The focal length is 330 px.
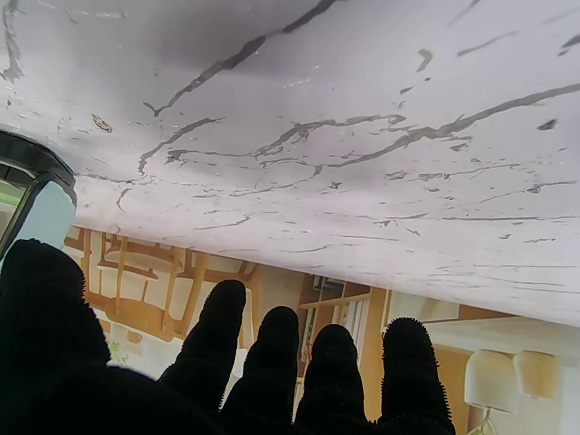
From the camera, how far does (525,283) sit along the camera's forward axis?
0.270 m

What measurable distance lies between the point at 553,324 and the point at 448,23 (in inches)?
21.55

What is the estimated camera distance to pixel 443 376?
1.588 feet

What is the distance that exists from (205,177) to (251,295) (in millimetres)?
403

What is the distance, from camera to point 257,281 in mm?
558

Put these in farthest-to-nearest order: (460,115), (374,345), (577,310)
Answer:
1. (374,345)
2. (577,310)
3. (460,115)

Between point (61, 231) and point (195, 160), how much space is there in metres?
0.137

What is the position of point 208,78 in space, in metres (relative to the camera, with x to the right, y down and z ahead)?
(-0.026, -0.043, 0.102)

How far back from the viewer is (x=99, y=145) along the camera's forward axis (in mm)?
172

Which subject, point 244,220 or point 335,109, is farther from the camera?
point 244,220

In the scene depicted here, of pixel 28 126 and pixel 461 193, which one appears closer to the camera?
pixel 461 193

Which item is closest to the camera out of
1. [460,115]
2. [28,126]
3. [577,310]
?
[460,115]

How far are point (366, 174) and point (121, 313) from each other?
66.0 cm

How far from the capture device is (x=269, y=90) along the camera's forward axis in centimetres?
10.2

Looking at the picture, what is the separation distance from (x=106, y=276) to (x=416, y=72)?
0.730 metres

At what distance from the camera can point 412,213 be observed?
177 mm

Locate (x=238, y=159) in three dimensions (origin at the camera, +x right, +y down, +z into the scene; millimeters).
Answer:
(-24, -27, 156)

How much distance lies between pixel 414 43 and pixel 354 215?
127mm

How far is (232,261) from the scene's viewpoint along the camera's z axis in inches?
22.54

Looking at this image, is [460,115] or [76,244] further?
[76,244]

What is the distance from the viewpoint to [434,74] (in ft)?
0.279

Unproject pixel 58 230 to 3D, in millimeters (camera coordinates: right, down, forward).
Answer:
(-164, 9, 219)

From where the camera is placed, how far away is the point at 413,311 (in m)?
0.508
